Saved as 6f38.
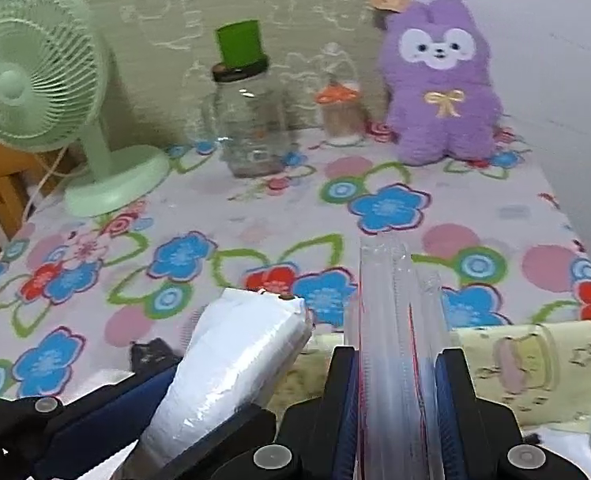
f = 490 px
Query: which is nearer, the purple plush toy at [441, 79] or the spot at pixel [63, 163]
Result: purple plush toy at [441, 79]
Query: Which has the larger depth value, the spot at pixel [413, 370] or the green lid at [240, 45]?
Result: green lid at [240, 45]
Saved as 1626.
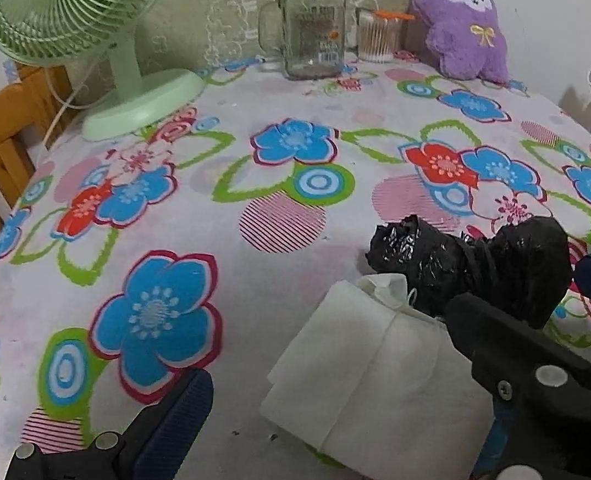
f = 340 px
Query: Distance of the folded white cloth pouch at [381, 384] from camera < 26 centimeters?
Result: Yes
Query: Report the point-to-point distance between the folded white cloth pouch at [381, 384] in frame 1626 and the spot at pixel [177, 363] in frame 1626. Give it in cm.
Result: 9.8
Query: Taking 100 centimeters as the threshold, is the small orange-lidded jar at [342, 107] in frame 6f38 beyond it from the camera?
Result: No
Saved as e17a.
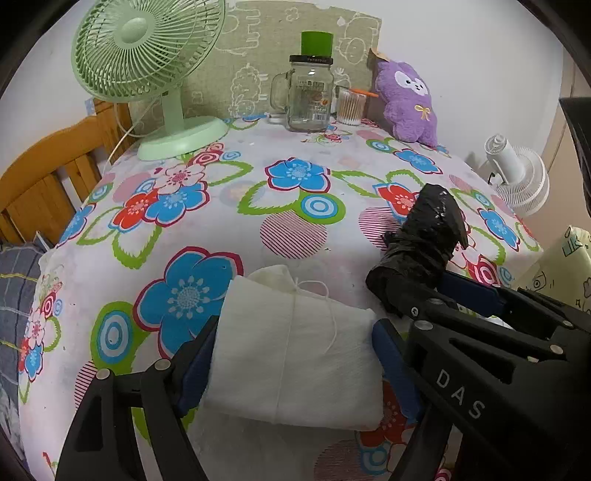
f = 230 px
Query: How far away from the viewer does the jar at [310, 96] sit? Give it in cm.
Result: 29.8
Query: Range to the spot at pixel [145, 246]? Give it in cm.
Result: 16.7
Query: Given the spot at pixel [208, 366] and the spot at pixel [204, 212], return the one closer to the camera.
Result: spot at pixel [208, 366]
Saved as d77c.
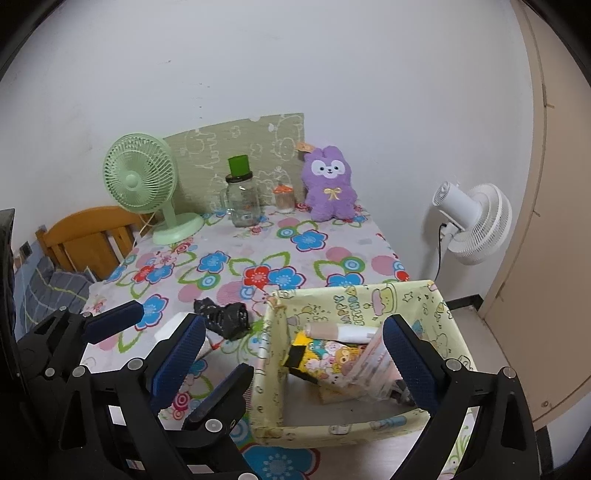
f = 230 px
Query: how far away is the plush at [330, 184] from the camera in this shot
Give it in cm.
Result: 56.3
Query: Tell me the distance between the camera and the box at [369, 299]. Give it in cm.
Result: 24.5
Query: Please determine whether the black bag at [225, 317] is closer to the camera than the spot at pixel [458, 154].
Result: Yes
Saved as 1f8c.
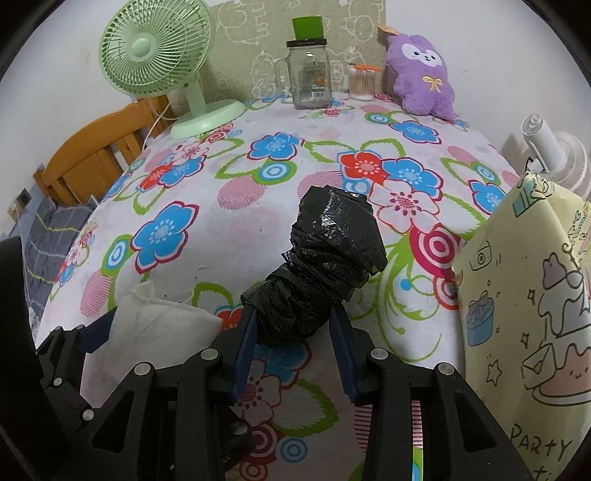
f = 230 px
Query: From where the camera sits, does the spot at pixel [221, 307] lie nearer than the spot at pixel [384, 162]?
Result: Yes
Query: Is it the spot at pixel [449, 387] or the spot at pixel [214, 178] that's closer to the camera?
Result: spot at pixel [449, 387]
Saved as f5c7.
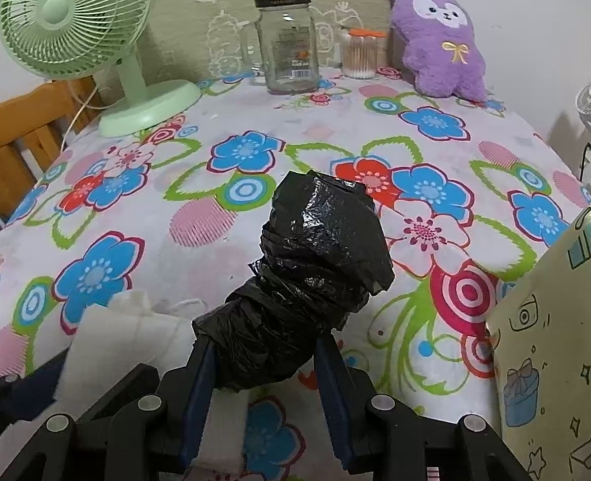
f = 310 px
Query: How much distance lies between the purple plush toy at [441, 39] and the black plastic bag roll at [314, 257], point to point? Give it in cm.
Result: 41.9
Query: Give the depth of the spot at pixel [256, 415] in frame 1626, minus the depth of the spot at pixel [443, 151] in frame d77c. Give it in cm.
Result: -47.8
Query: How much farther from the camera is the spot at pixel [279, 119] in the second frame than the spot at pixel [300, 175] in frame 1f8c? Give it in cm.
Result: 8.3
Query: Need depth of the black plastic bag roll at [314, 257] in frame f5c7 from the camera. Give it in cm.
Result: 11.4
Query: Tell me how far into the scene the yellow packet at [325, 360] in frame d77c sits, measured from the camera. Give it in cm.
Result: 21.7
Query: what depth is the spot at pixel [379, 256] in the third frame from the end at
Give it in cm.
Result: 44.7
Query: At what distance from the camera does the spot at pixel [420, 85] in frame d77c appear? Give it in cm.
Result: 48.7
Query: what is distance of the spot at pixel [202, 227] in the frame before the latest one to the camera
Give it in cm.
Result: 20.2
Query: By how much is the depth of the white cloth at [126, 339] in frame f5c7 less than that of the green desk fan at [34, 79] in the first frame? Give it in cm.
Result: 33.5
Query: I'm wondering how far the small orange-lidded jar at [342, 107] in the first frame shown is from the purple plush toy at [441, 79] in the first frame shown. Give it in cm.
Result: 13.0
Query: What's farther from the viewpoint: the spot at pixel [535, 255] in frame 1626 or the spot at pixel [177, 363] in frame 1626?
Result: spot at pixel [177, 363] in frame 1626
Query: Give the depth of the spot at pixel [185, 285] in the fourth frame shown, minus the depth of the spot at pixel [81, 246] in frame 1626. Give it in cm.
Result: 20.2
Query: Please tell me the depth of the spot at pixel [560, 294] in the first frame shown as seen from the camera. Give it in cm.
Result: 34.9
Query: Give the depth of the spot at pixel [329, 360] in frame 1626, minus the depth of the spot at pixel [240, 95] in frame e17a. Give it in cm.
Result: -25.9
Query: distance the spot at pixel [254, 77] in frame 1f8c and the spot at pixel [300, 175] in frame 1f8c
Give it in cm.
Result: 39.8
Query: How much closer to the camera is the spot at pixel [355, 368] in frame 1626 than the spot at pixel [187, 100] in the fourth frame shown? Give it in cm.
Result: 39.8
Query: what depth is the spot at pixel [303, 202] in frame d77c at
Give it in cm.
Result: 71.7
